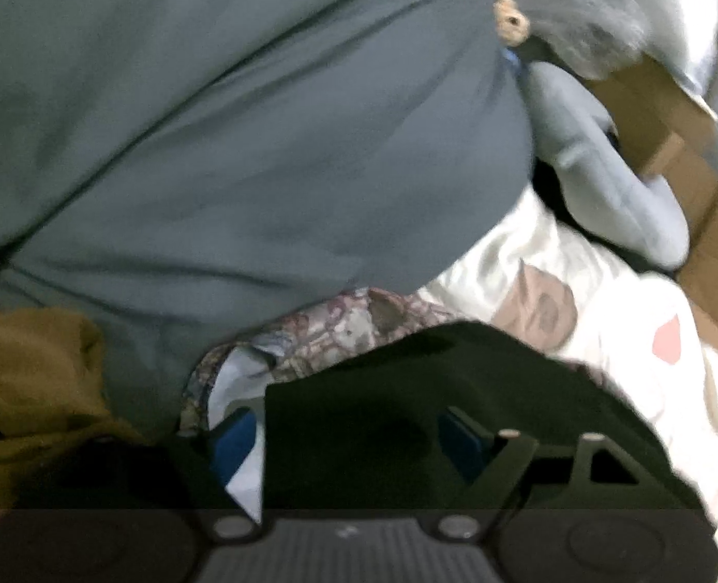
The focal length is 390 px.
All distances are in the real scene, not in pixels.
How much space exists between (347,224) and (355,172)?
0.115 feet

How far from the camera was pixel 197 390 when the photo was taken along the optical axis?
206mm

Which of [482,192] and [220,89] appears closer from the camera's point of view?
[220,89]

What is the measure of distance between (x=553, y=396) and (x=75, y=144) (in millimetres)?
293

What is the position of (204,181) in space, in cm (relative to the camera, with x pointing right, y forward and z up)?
(-7.8, 17.7, 5.7)

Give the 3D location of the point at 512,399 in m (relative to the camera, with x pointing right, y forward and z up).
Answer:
(0.090, 0.202, -0.062)

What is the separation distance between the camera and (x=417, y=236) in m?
0.29

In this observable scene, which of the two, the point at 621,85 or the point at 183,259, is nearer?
the point at 183,259

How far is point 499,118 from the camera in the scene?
0.29 metres

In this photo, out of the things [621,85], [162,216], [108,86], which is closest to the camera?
[108,86]

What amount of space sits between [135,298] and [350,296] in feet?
0.49

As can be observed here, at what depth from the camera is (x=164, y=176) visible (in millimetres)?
161

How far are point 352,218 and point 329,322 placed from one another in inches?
2.80

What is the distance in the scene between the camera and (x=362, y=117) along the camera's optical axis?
0.21 meters

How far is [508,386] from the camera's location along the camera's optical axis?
208mm

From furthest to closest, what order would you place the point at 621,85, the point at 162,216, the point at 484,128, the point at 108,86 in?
1. the point at 621,85
2. the point at 484,128
3. the point at 162,216
4. the point at 108,86

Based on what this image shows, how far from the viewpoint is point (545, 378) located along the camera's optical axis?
8.77 inches

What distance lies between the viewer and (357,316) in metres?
0.26

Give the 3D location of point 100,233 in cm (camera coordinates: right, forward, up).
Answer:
(-12.2, 14.9, 3.0)

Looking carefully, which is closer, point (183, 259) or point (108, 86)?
point (108, 86)

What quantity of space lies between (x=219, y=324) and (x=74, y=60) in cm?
16.5

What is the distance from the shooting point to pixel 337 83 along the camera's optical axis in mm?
194

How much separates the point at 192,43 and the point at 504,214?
299 millimetres
